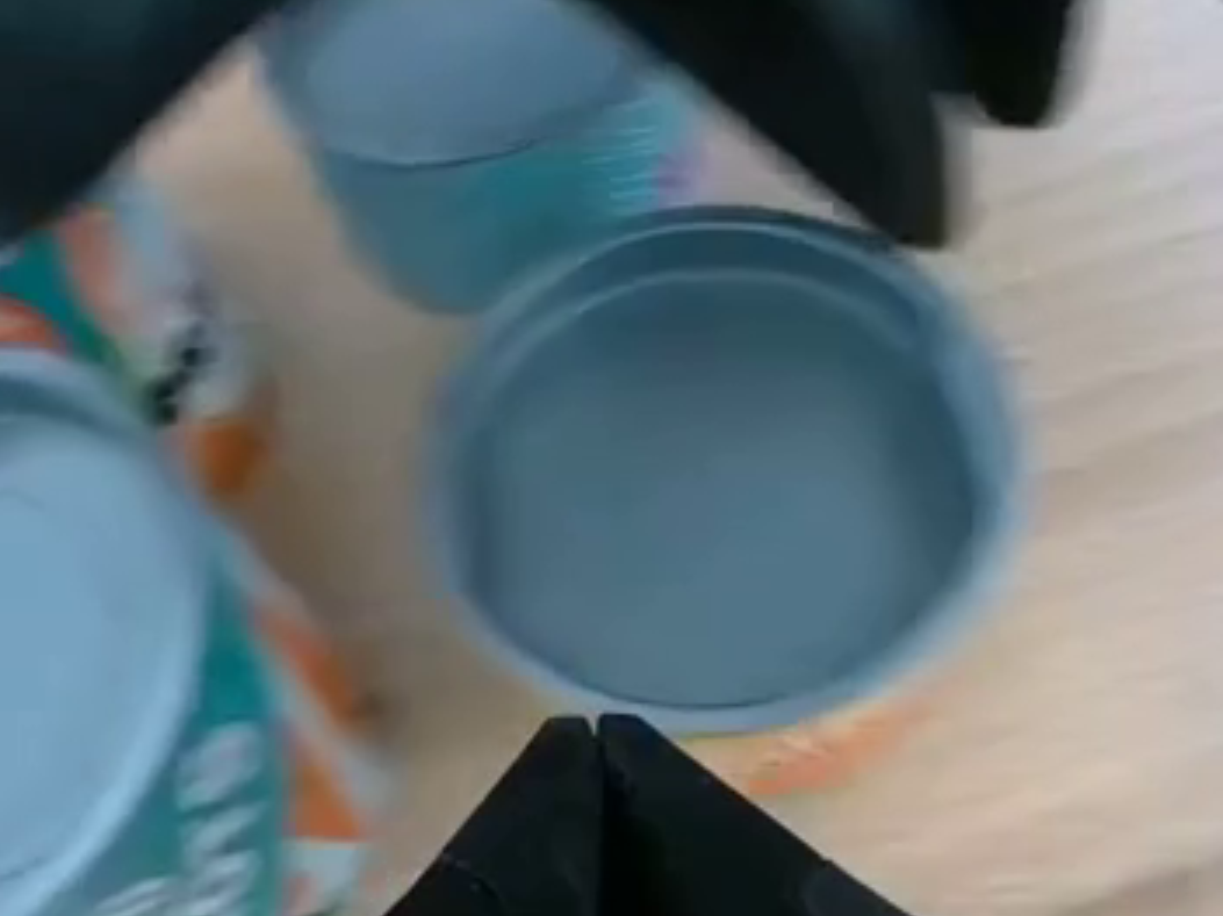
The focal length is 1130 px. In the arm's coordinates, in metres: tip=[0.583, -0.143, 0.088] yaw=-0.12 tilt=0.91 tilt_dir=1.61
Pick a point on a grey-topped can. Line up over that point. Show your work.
Grey-topped can: pixel (712, 464)
Going straight down, the gripper lands at: (622, 860)
Gap right in the picture ~ 0.016 m
Gap up in the picture ~ 0.035 m
Picture right, in the arm's axes = (cos(yaw), sin(yaw)) = (cos(-0.12), sin(-0.12)) = (0.993, -0.120)
Picture up, in the arm's axes = (-sin(yaw), cos(yaw)) = (0.120, 0.993)
Move = gap right * picture right + gap up * picture up = 0.016 * (0.993, -0.120) + 0.035 * (0.120, 0.993) = (0.020, 0.033) m
Target = tip + move = (0.583, -0.143) + (0.020, 0.033) = (0.603, -0.110) m
Distance to move = sqrt(0.020**2 + 0.033**2) = 0.039 m
Lined up before moving (within 0.02 m)? 0.039 >= 0.02, so no
